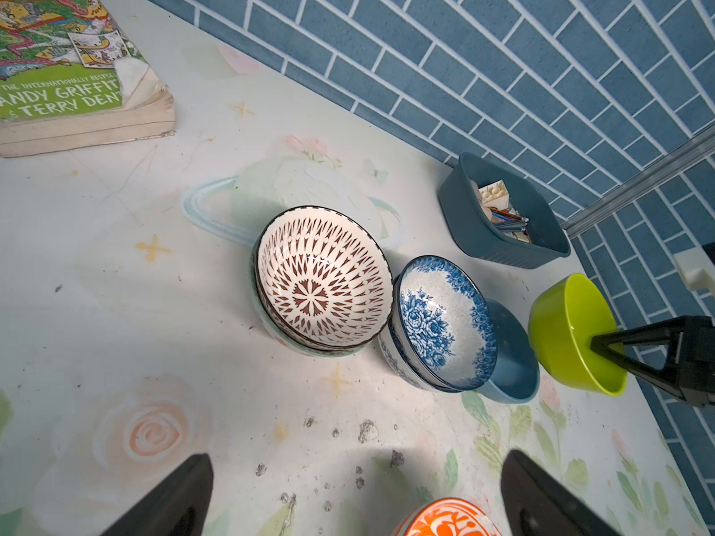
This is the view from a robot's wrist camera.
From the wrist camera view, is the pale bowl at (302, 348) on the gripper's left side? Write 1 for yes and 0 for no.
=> 1
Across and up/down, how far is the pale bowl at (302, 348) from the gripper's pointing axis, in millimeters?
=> left 36; down 43
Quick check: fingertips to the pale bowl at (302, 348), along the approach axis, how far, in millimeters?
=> 107
